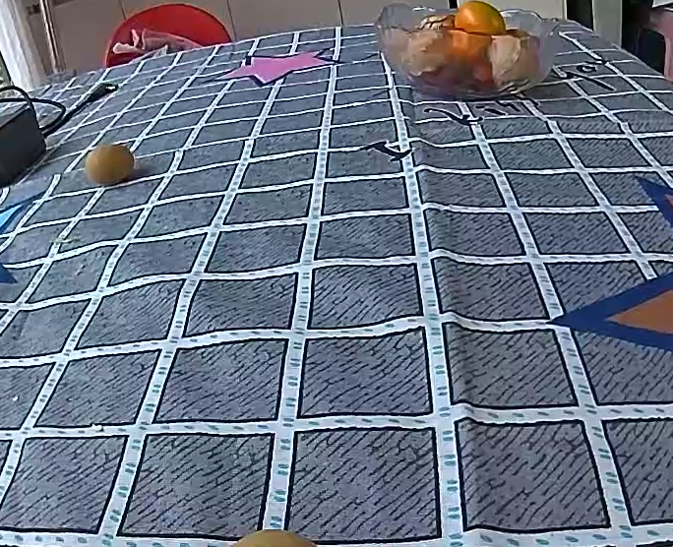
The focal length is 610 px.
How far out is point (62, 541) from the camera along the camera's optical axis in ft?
0.438

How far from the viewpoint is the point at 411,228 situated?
0.791 feet

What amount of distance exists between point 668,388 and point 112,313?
193mm

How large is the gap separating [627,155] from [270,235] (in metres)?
0.187

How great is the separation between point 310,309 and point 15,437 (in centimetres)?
10.7

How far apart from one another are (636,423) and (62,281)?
0.229m

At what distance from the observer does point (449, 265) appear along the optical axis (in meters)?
0.214

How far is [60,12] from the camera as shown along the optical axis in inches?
57.41

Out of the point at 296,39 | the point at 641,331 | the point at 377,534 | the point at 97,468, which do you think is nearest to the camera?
the point at 377,534

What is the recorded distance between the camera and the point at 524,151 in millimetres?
299

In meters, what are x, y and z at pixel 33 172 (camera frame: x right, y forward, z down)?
(-0.211, 0.396, -0.083)

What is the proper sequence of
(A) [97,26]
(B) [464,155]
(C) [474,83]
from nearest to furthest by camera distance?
(B) [464,155] → (C) [474,83] → (A) [97,26]

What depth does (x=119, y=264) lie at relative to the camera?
0.249 m

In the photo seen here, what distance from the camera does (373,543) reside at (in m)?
0.128

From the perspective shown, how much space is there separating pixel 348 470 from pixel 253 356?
2.14 inches

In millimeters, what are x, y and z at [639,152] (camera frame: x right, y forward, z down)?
(157, 288, -71)

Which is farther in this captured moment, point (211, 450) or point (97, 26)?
point (97, 26)

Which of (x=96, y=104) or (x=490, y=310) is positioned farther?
(x=96, y=104)

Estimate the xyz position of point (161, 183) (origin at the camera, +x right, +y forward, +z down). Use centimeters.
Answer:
(-9.4, 32.3, -5.2)

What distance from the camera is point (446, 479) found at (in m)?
0.140

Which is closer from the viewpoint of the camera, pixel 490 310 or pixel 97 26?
pixel 490 310

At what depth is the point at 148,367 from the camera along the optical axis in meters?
0.188

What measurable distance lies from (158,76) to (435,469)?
52.8 cm
